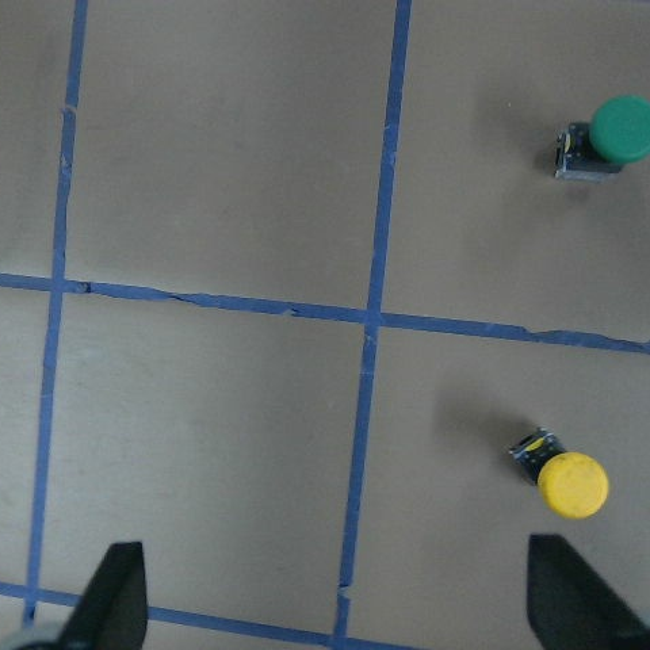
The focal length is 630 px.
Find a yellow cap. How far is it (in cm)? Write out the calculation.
Location: (573, 481)
Edge pixels: (549, 460), (597, 508)
Apparent span = sqrt((597 - 549)^2 + (508 - 460)^2) = 68 px
Physical span: about 3.7 cm
Depth = focal length * physical span / apparent span = 630 * 3.7 / 68 = 34.3 cm
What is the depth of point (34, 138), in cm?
47.4
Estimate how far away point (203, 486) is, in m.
0.468
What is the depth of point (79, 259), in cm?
47.3
